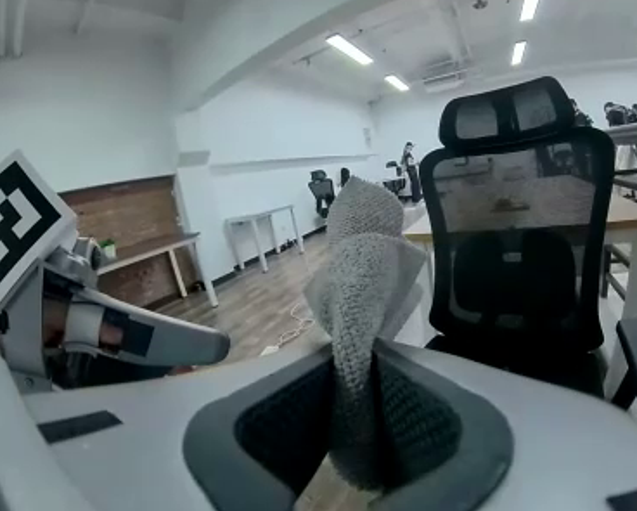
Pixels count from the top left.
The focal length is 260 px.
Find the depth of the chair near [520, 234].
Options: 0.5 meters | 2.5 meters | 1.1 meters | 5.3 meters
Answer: 0.5 meters
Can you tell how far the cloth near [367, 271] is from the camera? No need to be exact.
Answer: 0.1 meters
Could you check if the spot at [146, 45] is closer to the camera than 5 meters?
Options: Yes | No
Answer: Yes
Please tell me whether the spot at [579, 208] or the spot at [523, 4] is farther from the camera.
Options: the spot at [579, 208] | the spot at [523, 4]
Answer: the spot at [523, 4]
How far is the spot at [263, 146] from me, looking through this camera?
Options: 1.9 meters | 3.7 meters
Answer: 3.7 meters
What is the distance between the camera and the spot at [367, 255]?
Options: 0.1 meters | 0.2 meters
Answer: 0.1 meters
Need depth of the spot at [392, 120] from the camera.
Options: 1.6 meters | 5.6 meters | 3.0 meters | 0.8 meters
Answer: 5.6 meters
